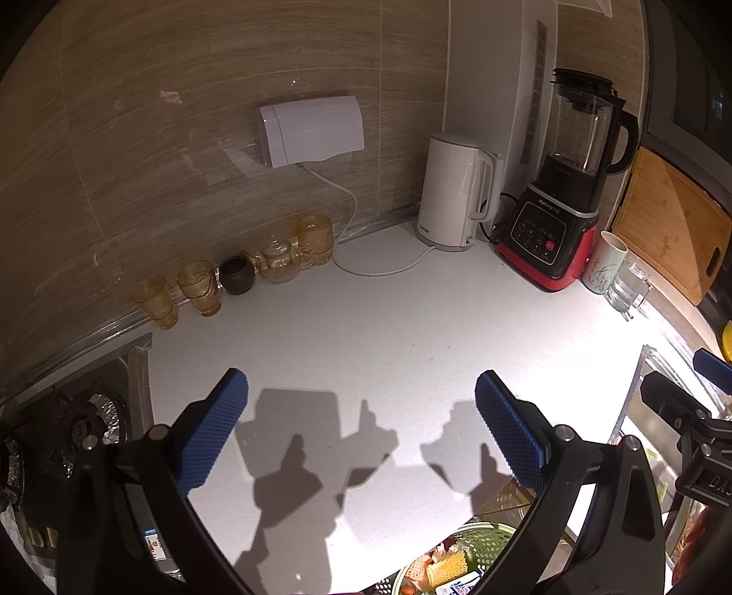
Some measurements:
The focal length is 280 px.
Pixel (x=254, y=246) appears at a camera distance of 535 millimeters.
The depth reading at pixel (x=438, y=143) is 485 millimeters.
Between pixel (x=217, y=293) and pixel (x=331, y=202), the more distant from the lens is pixel (x=331, y=202).
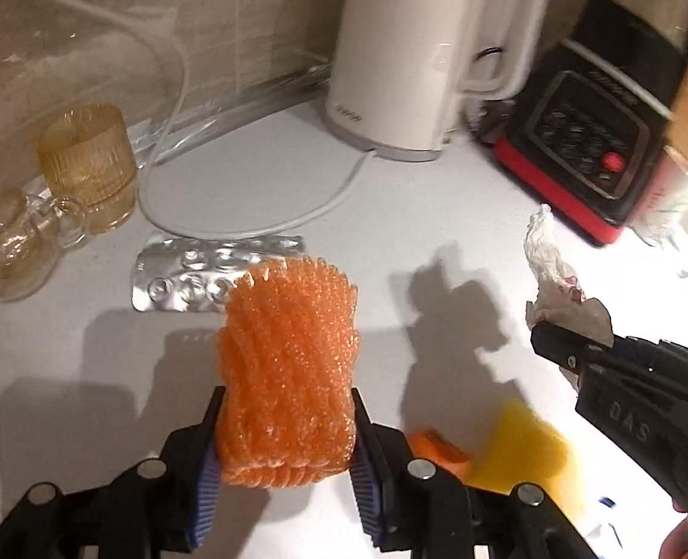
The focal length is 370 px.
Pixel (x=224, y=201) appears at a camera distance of 291 millimeters.
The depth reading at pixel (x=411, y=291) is 265 millimeters.
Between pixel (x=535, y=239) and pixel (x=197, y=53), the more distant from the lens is pixel (x=197, y=53).
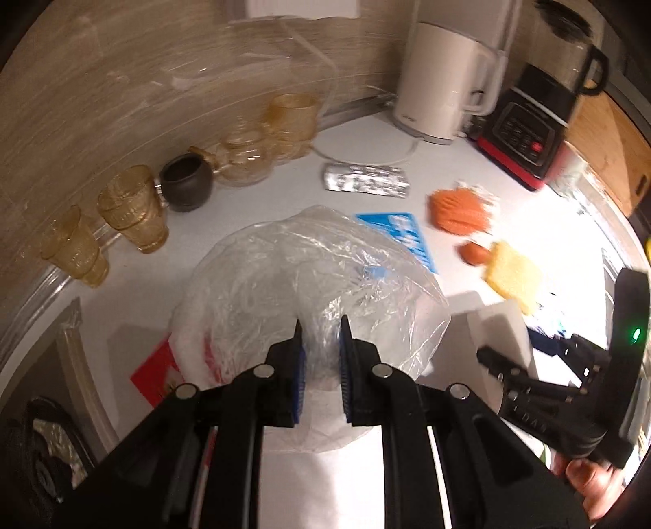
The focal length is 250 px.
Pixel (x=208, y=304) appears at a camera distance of 137 millimeters.
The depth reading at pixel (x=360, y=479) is 148 millimeters.
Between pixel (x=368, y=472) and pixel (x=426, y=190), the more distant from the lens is pixel (x=426, y=190).
